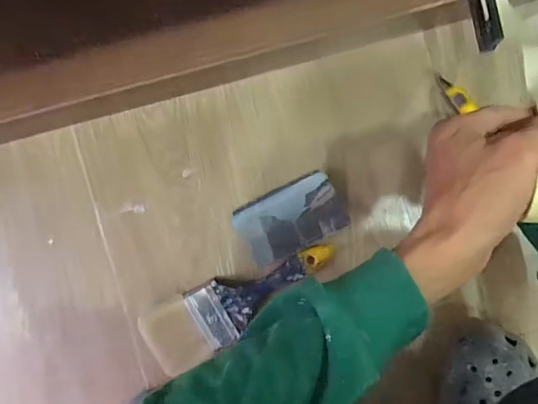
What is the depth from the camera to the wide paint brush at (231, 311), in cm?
50.0
